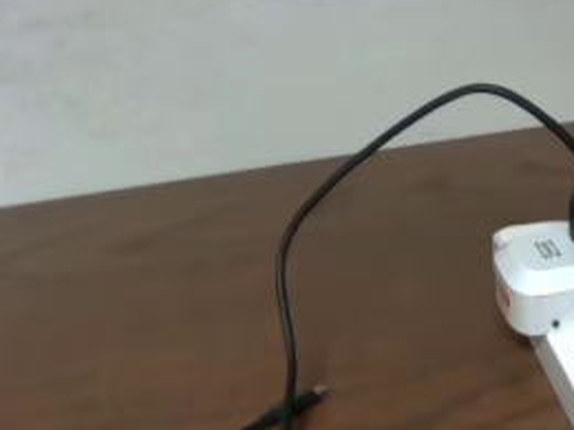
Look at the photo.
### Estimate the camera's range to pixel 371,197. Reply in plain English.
From the viewpoint of this photo, pixel 371,197 is 53.5 centimetres away.

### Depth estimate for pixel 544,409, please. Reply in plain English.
The estimated depth of pixel 544,409 from the camera is 31.2 centimetres.

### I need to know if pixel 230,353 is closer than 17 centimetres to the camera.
No

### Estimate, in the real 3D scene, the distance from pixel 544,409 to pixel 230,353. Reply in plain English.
The real-world distance between pixel 544,409 and pixel 230,353 is approximately 17.2 centimetres.

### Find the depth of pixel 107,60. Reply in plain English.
The distance between the lens and pixel 107,60 is 58.1 centimetres.

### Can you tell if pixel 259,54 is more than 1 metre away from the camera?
No

